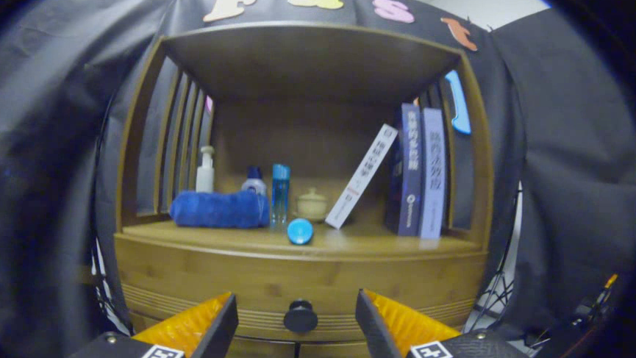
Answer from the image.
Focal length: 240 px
how far away is the rolled blue towel seen at x=218, y=209 from the camera in this shot
I need it in cm. No need to be exact.
Answer:
That's 37 cm.
Distance of the surface at x=215, y=309 from the lens? I need it in cm. No need to be exact.
Answer:
11 cm or so.
How far away does the small lidded cream jar seen at x=312, y=204 sit from the point where this was shot? I need it in cm. No need to be exact.
Answer:
Roughly 53 cm from the viewpoint.
Tell me if the tall blue bottle seen at x=280, y=193 is beyond 34 cm from the camera. (yes/no)
Answer:
yes
